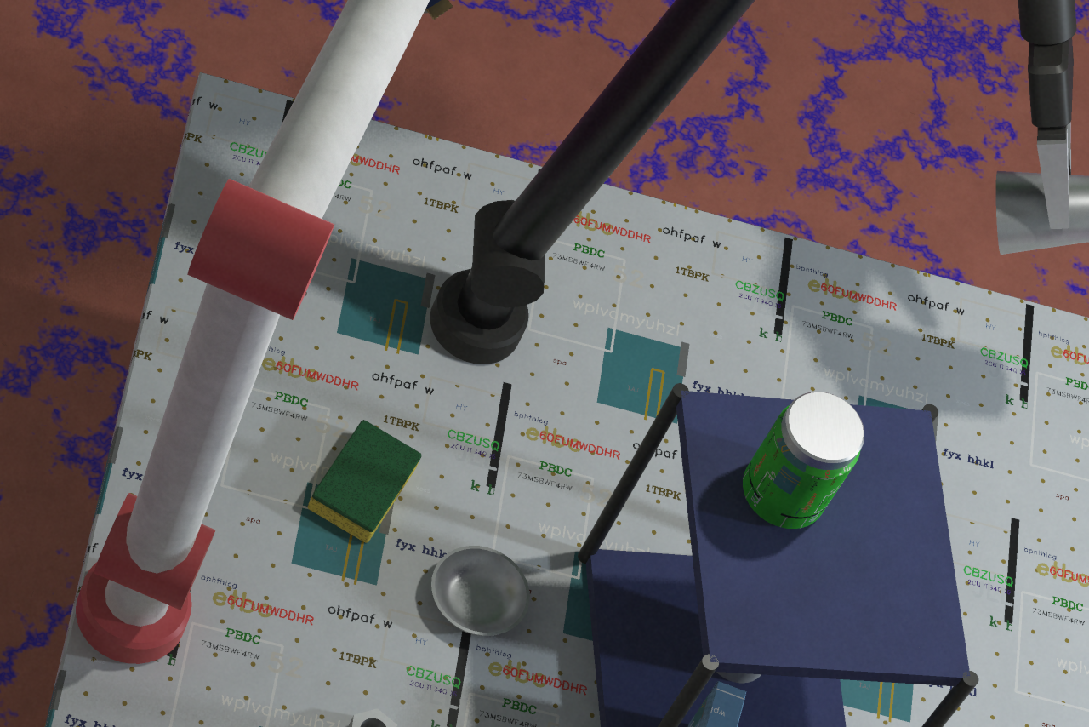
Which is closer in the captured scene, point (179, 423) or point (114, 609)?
point (179, 423)

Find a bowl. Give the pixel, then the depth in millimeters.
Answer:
(480, 591), 3330 millimeters

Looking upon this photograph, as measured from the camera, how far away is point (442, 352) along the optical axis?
345.9 centimetres

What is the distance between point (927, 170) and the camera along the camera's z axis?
4596 mm

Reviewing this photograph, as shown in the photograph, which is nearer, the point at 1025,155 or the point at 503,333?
the point at 503,333

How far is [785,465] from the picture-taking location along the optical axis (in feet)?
9.95

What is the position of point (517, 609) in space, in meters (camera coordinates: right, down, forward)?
(-0.024, 0.217, 3.321)

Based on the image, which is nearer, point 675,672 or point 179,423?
point 179,423

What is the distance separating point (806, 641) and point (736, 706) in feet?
0.63

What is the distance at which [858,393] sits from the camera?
3564 millimetres

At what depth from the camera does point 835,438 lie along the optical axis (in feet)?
9.93

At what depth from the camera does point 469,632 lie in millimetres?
3285

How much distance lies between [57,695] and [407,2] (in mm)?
705

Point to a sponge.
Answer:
(364, 481)

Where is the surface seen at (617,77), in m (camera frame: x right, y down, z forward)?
(0.061, -0.242, 3.168)

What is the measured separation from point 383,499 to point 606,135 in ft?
1.29

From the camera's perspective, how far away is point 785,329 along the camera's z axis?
3581 mm

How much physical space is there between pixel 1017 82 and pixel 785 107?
326mm

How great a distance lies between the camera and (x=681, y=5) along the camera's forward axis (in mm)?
3072
